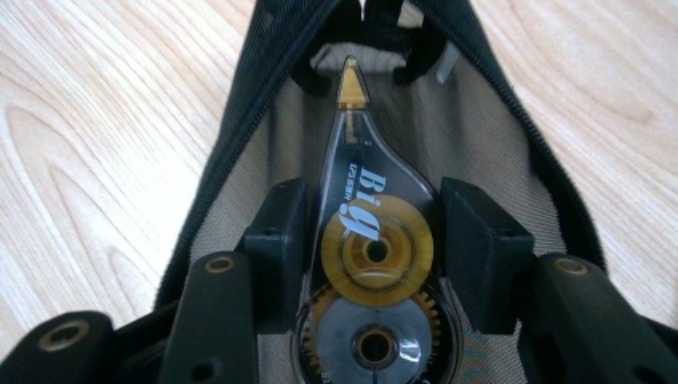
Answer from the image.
Camera-to-spot at pixel (x=384, y=76) range?
about 16.3cm
What's the camera's distance to the spot at pixel (x=66, y=256)?
about 15.2cm
What depth would a depth sensor at the camera report for the spot at pixel (x=658, y=23)?
about 16.9cm
distance camera the spot at pixel (x=247, y=23)
about 17.3cm
does the camera sit more than 12cm from the spot at pixel (x=80, y=90)
Yes or no?
yes
Need depth of the spot at pixel (x=103, y=76) from the camera.
about 16.9cm
What is the true 3D distance from the spot at pixel (x=658, y=23) to the spot at pixel (x=103, y=76)?
about 27.3cm
